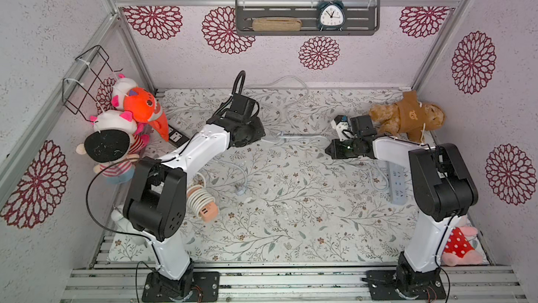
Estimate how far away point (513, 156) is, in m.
0.79
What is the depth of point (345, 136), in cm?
92.4
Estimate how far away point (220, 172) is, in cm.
98.8
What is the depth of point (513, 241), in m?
0.78
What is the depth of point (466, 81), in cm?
97.0
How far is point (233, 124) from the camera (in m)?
0.67
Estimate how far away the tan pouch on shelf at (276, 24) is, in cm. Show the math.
Edge pixels: (251, 24), (302, 24)
True size ~ 16.4 cm
Size in the image = 302 - 251 = 51 px
Focal length ~ 280 px
Distance from the camera = focal length * true size / size in the image = 280 * 16.4 / 51 = 90.0 cm
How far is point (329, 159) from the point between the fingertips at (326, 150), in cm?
3.8
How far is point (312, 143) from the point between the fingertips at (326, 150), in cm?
7.0
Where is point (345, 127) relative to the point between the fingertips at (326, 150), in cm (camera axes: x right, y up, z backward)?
4.9, 8.6, 8.0
